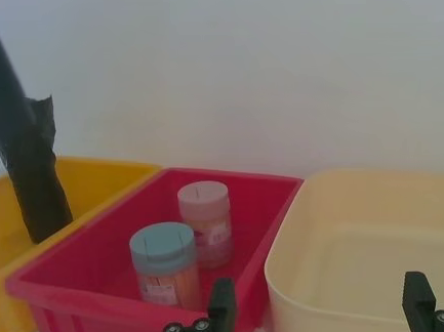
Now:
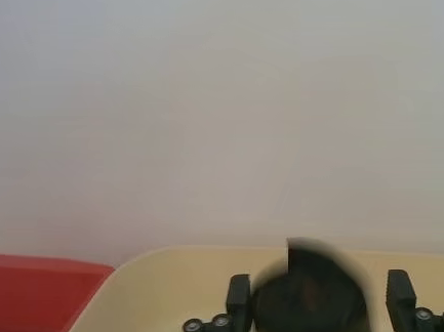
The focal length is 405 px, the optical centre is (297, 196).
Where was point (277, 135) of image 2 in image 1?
[420, 65]
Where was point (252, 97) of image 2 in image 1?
[405, 36]
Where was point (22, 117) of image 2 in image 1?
[235, 62]
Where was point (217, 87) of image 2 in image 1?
[380, 30]
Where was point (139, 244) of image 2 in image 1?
[305, 157]
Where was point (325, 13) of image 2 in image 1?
out of view
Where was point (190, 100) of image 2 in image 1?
[358, 41]
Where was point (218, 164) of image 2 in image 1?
[373, 90]
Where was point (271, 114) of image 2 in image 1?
[417, 48]
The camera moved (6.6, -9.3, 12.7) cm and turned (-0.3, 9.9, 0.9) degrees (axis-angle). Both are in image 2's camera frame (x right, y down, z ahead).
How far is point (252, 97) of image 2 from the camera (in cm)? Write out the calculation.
Same point in image 1: (405, 36)
Lens distortion: small
With the camera's turn undone = (405, 36) rotated by (0.3, -9.9, -0.9) degrees = (330, 37)
Shift in x = 330 - 252 = 78 px
Pixels from centre = 330 - 297 = 33 px
Depth = (focal length · move right - pixels from centre · move ahead) / shift = (405 · 6.6 - 33 · 12.7) / 78 = (2673 - 419.1) / 78 = 2253.9 / 78 = 28.9 cm
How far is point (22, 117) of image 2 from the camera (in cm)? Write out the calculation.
Same point in image 1: (235, 62)
Lens distortion: small
With the camera's turn undone = (235, 62) rotated by (0.3, -9.9, -0.9) degrees = (158, 55)
Shift in x = 158 - 22 = 136 px
Pixels from centre = 158 - 297 = -139 px
Depth = (focal length · move right - pixels from centre · move ahead) / shift = (405 · 6.6 - (-139) · 12.7) / 136 = (2673 - (-1765.3)) / 136 = 4438.3 / 136 = 32.6 cm
